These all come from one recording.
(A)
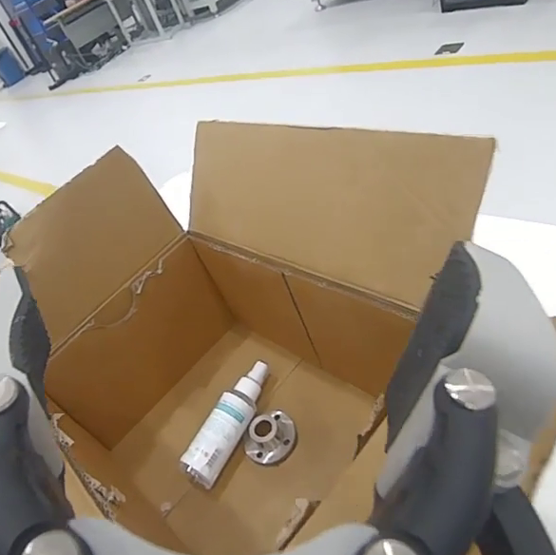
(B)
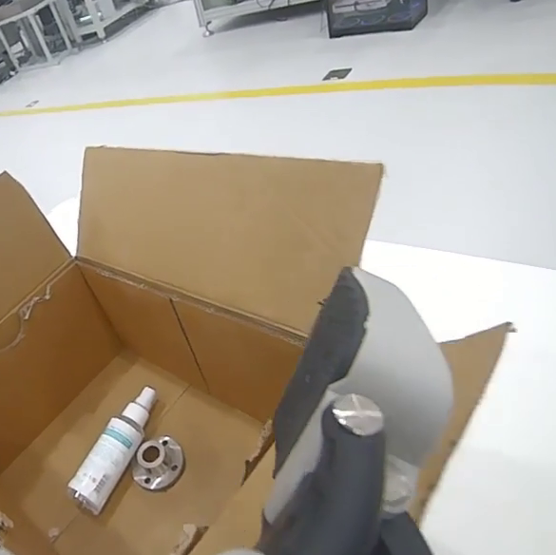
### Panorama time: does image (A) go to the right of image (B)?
no

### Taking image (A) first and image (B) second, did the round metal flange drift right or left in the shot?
left

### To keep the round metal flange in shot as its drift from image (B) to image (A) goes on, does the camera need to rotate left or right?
right

